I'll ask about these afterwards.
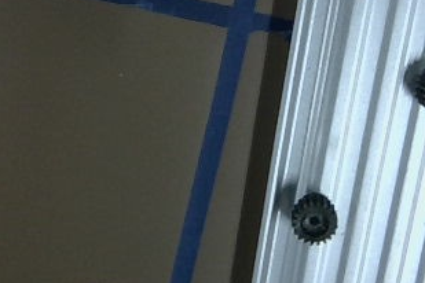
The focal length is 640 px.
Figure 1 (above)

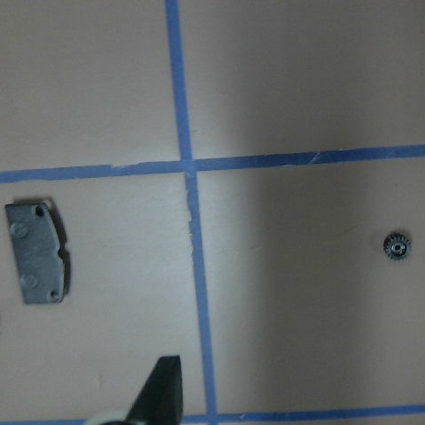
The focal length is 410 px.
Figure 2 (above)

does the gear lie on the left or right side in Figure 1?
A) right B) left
A
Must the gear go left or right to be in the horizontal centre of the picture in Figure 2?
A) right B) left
B
